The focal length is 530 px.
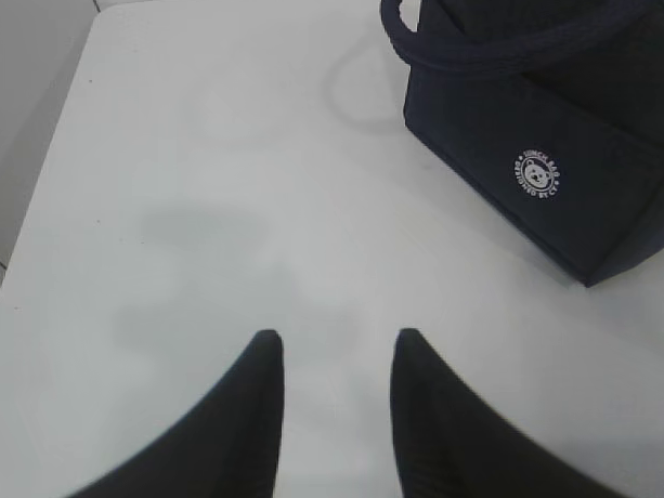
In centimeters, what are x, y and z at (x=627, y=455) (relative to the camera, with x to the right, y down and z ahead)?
(17.0, 11.8, 31.6)

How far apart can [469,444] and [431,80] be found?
368mm

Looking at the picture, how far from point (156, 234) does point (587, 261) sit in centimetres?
32.2

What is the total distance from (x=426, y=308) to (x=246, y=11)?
0.404 meters

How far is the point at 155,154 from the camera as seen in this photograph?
0.485 m

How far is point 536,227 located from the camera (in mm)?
380

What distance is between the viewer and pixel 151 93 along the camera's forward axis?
0.529 metres

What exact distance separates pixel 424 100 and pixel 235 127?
0.177 metres

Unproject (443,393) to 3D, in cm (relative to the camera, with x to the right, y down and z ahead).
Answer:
(1.8, 2.4, 9.0)

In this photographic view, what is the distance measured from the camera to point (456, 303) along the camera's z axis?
0.378 meters

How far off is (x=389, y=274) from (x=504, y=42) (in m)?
0.183

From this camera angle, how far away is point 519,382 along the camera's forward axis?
34.5 cm

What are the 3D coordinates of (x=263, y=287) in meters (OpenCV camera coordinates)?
(-0.051, 0.029, 0.400)

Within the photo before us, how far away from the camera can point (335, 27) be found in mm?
556

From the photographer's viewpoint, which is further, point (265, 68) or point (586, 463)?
point (265, 68)

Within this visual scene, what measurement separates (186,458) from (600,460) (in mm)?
314

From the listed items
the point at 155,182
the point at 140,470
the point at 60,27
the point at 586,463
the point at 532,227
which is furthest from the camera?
the point at 60,27

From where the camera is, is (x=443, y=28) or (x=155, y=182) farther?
(x=155, y=182)

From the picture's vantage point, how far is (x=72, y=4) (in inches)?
23.66

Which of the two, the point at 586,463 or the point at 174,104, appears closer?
the point at 586,463

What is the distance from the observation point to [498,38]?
1.082 feet

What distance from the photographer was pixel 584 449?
0.320 m

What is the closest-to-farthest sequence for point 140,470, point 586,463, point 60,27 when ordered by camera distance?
point 140,470, point 586,463, point 60,27
